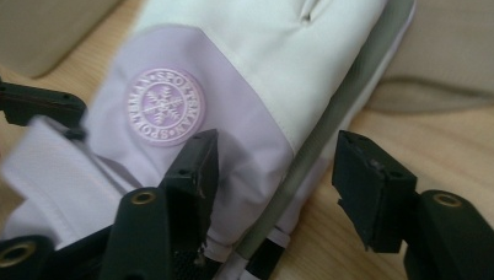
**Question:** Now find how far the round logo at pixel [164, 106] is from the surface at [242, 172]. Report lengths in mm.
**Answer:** about 45 mm

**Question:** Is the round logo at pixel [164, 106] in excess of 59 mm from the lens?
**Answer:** yep

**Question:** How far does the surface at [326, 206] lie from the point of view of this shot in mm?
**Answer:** about 129 mm

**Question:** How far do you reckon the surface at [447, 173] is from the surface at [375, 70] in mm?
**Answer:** about 57 mm

